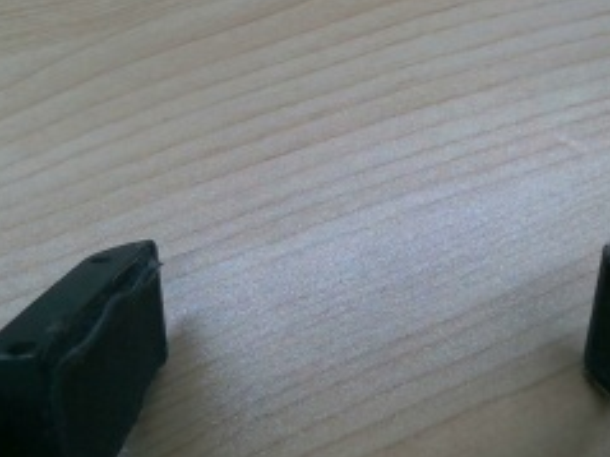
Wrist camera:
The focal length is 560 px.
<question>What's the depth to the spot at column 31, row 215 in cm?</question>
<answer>12 centimetres.</answer>
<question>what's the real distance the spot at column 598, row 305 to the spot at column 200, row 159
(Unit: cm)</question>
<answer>9 centimetres.</answer>
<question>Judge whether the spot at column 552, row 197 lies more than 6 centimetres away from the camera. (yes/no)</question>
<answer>Yes.</answer>
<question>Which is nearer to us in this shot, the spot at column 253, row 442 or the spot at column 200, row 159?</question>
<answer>The spot at column 253, row 442.</answer>
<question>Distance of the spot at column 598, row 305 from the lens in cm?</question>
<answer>9 centimetres.</answer>
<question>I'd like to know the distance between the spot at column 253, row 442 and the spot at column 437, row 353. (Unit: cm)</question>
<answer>4 centimetres.</answer>
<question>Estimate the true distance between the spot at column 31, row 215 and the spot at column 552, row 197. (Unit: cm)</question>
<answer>12 centimetres.</answer>
